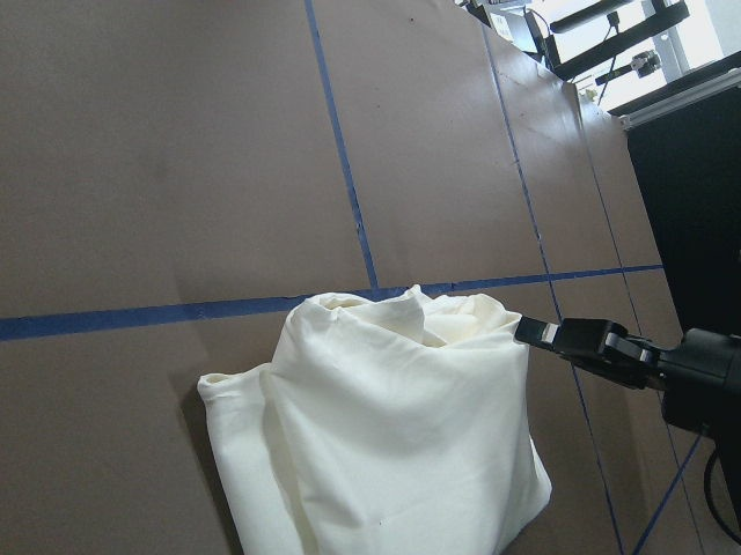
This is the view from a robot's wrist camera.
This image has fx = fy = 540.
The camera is 27.3 centimeters above the table.
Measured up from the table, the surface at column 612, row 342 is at 15.6 centimeters.
